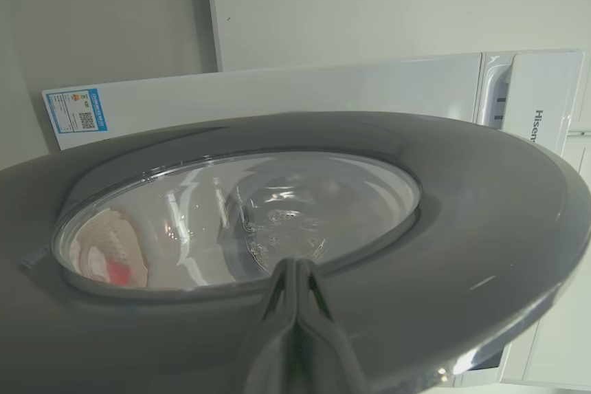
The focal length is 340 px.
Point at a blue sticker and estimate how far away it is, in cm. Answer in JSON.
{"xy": [75, 106], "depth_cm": 50.6}
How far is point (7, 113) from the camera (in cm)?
49.8
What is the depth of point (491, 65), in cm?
38.9
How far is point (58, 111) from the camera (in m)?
0.516
